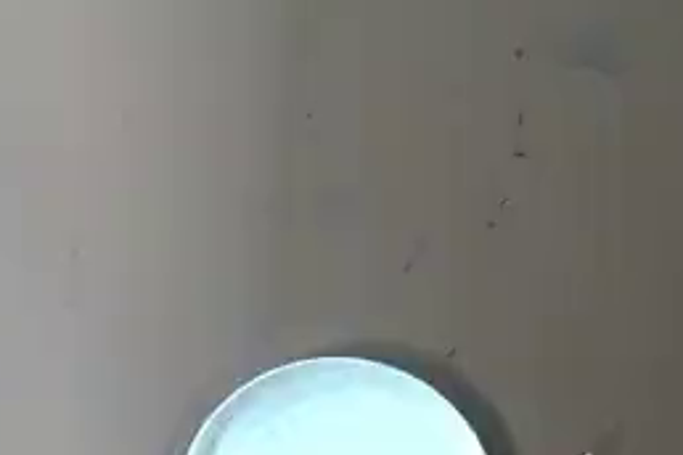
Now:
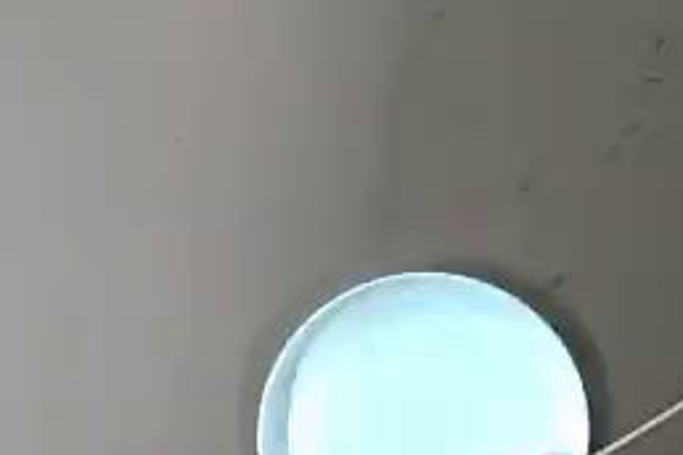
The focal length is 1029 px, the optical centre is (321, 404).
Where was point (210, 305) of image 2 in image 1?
[121, 409]
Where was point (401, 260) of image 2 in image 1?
[296, 348]
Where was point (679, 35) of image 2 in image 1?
[536, 113]
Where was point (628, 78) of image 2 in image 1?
[494, 157]
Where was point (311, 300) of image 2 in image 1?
[216, 395]
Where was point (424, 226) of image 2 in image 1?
[317, 314]
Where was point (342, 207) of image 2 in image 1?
[237, 305]
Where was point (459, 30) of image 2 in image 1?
[328, 129]
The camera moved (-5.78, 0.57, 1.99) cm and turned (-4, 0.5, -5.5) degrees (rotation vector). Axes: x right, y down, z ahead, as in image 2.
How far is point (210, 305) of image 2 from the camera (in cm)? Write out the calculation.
In image 1: (121, 409)
Lens distortion: small
Corrected for the turn = (121, 409) rotated by (4, -0.5, 5.5) degrees = (115, 317)
Shift in x = 115 - 210 = -95 px
Pixels from centre = 115 - 321 = -206 px
Depth = (focal length × move right - pixels from centre × move ahead) / shift = (1029 × (-5.78) - (-206) × 1.99) / (-95) = (-5947.62 - (-409.94)) / (-95) = -5537.68 / (-95) = 58.3 cm
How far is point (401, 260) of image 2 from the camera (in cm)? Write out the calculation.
In image 1: (296, 348)
Lens distortion: small
Corrected for the turn = (296, 348) rotated by (4, -0.5, 5.5) degrees = (296, 273)
Shift in x = 296 - 401 = -105 px
Pixels from centre = 296 - 321 = -25 px
Depth = (focal length × move right - pixels from centre × move ahead) / shift = (1029 × (-5.78) - (-25) × 1.99) / (-105) = (-5947.62 - (-49.75)) / (-105) = -5897.87 / (-105) = 56.2 cm
